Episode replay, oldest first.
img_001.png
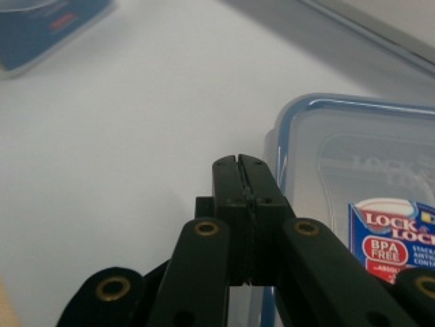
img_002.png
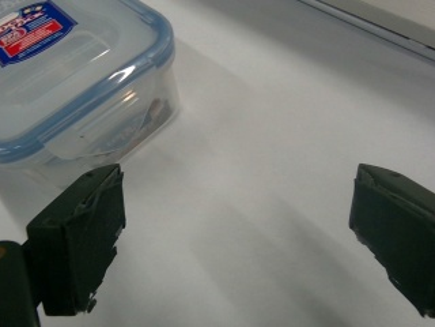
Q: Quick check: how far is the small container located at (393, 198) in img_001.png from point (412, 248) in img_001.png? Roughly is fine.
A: 28 mm
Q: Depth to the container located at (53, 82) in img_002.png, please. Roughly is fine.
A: 115 mm
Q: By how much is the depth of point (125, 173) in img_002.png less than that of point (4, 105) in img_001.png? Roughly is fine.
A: 51 mm
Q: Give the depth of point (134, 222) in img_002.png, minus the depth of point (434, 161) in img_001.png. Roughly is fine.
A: -26 mm
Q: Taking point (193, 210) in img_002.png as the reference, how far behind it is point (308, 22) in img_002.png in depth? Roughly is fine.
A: 58 mm
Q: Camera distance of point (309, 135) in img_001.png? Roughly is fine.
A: 172 mm
